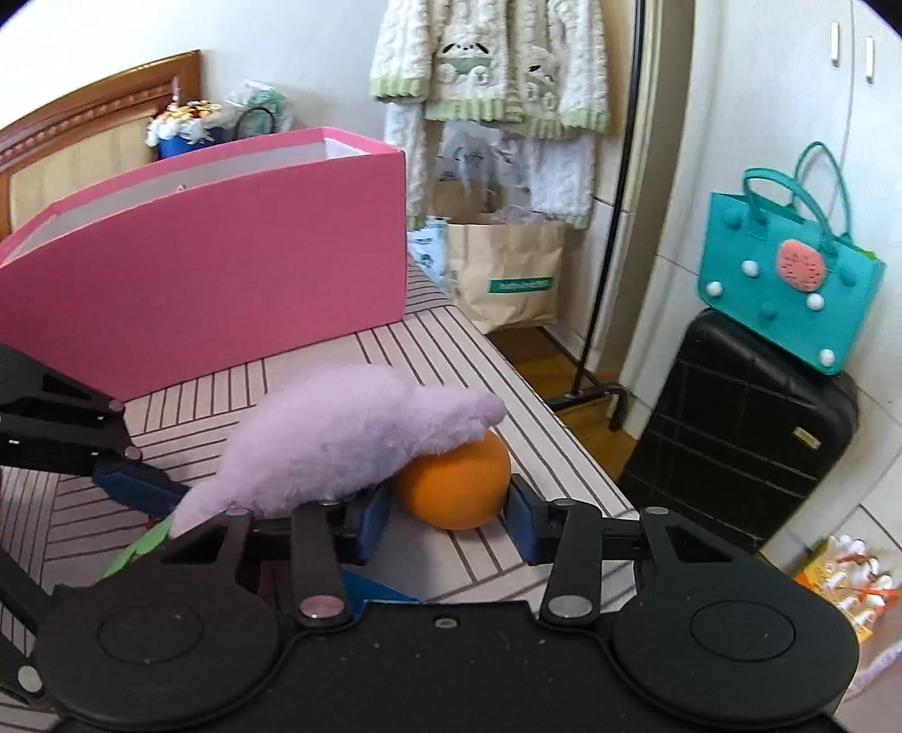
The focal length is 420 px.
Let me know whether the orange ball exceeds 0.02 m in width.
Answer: Yes
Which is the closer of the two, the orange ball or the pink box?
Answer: The closer one is the orange ball.
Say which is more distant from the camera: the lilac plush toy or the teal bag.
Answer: The teal bag.
